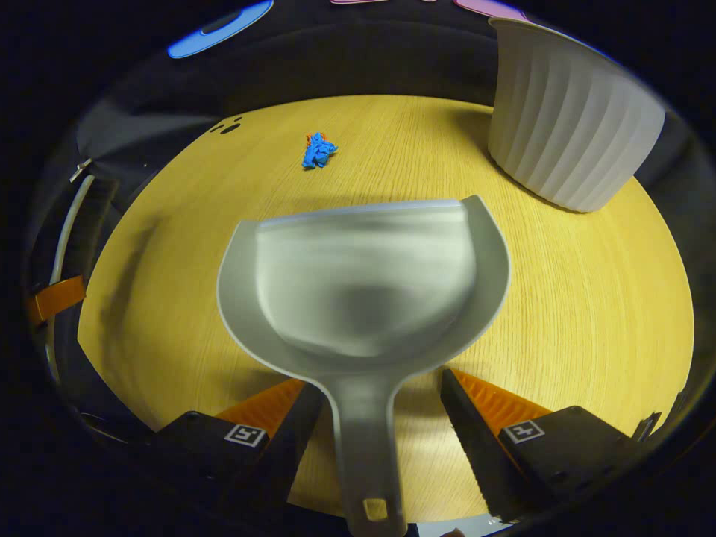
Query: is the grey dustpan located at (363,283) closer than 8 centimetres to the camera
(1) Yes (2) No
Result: (2) No
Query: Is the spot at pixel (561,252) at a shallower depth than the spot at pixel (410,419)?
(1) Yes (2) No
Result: (2) No
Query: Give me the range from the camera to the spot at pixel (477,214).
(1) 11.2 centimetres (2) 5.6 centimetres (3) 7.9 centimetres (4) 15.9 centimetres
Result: (4) 15.9 centimetres
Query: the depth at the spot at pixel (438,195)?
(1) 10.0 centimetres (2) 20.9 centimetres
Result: (2) 20.9 centimetres
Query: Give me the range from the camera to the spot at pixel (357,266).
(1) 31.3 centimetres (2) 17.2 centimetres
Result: (2) 17.2 centimetres
